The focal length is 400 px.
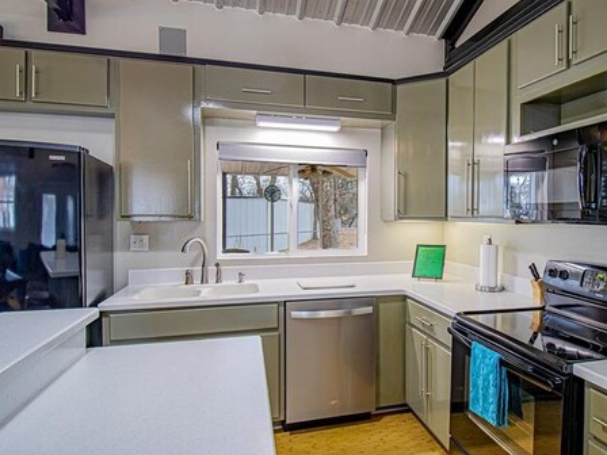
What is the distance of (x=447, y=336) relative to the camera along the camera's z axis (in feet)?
7.04

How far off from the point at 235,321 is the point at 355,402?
97 centimetres

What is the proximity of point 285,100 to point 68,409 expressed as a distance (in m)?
2.19

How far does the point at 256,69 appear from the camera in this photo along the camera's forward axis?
8.99 feet

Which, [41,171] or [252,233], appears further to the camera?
[252,233]

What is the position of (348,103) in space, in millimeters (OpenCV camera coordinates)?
(339, -888, 2849)

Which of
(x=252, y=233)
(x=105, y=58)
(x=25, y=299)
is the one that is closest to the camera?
(x=25, y=299)

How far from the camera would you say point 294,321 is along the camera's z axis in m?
2.54

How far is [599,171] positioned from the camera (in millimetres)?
1442

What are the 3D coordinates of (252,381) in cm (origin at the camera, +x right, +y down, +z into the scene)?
(-15, 47, 124)

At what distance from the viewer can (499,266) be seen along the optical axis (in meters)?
2.57

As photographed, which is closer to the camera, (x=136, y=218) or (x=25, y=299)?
(x=25, y=299)

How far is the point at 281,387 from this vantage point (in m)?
2.55

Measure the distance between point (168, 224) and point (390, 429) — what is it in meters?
2.07

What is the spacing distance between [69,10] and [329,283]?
2.49 metres

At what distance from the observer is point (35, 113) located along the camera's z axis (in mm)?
2800

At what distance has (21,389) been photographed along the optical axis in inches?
44.3

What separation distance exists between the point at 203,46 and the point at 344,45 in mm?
1063

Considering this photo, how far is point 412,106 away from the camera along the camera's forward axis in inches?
113

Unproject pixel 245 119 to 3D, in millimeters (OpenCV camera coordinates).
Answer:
(-405, -796, 3032)

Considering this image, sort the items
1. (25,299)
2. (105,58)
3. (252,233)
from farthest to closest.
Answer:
(252,233), (105,58), (25,299)

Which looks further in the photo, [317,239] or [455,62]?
[317,239]

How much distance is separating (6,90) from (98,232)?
3.18ft
